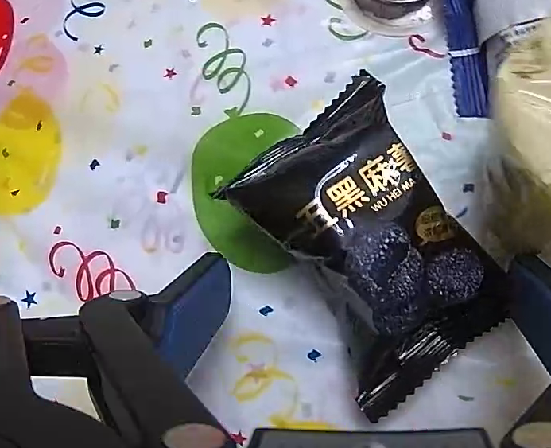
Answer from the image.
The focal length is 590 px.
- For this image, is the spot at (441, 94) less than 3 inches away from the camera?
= no
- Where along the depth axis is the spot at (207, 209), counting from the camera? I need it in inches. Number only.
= 7.4
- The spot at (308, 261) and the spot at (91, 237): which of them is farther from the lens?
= spot at (91, 237)
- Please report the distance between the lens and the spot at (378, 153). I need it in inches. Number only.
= 5.8
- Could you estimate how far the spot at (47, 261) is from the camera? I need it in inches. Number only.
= 7.6
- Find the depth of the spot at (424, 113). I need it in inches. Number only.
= 7.2
